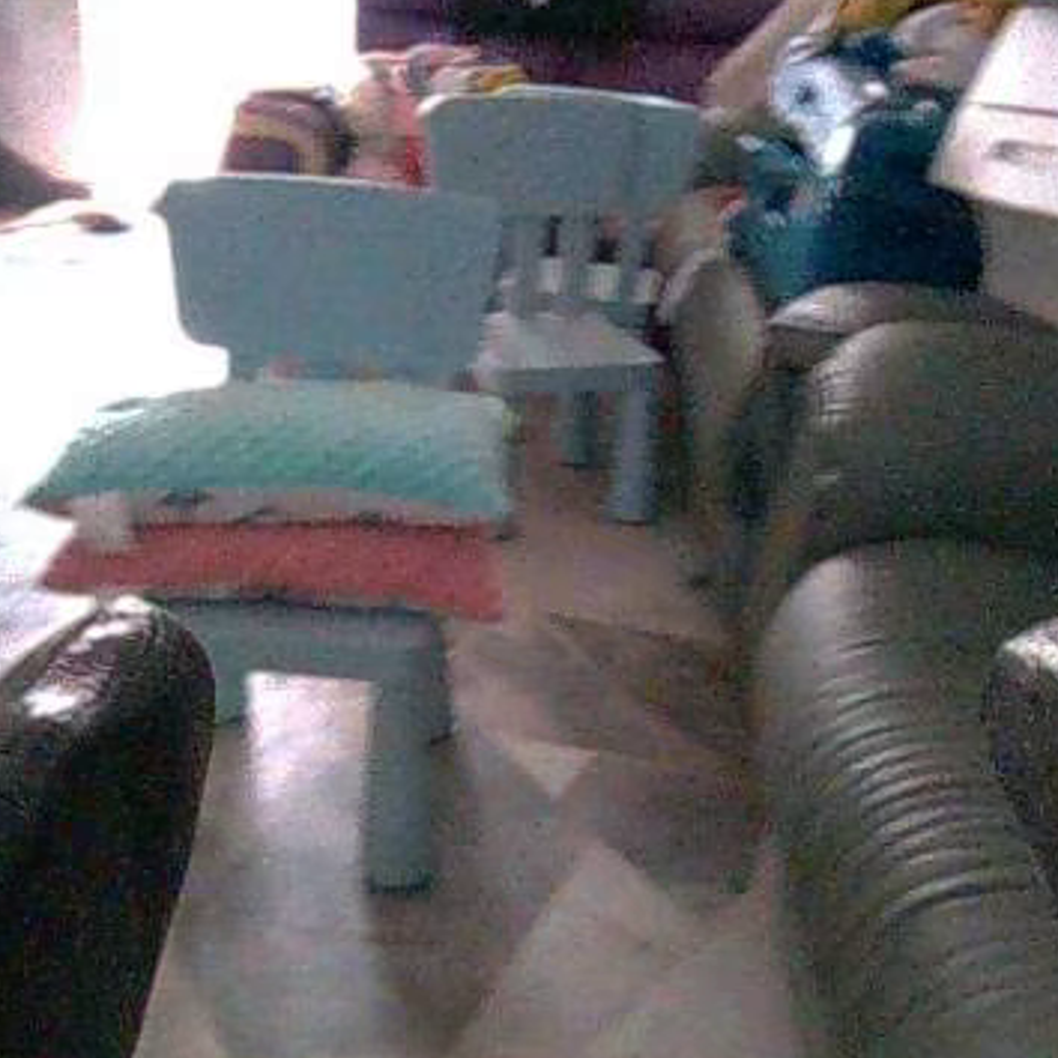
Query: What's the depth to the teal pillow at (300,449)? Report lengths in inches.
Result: Around 44.2 in.
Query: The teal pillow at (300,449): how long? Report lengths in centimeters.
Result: Best guess, 40.9 cm.
